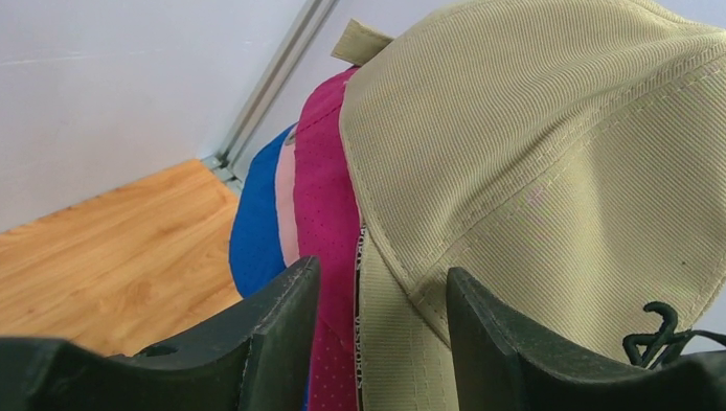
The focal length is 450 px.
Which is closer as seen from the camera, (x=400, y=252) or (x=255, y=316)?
(x=255, y=316)

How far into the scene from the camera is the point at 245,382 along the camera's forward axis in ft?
0.233

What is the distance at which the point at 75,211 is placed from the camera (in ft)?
1.882

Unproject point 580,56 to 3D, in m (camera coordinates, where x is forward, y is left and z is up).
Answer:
(0.142, -0.070, 0.048)

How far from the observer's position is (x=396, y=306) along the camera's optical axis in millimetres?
141

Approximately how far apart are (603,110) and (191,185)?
67.4 cm

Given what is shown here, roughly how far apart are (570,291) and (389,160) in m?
0.075

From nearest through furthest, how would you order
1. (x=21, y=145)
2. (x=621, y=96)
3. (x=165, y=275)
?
1. (x=621, y=96)
2. (x=21, y=145)
3. (x=165, y=275)

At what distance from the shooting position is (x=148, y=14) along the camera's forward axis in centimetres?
43.5

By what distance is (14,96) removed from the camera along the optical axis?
1.269 ft

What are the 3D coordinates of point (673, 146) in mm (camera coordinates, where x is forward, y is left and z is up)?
(144, -103, 19)

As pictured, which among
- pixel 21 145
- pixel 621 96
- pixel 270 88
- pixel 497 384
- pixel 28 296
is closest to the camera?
pixel 497 384

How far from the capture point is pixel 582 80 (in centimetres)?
13.8

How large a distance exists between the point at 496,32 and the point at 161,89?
1.602 feet

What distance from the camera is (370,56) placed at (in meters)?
0.193

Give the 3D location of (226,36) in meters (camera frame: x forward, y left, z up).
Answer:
(0.568, 0.168, 0.209)

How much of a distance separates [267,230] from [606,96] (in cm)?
14.0

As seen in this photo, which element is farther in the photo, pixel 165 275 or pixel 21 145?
pixel 165 275

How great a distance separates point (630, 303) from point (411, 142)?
0.099m

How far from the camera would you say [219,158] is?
0.825 meters

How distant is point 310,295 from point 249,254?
8.3 cm

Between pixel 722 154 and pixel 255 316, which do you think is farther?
pixel 722 154

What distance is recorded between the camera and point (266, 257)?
195mm
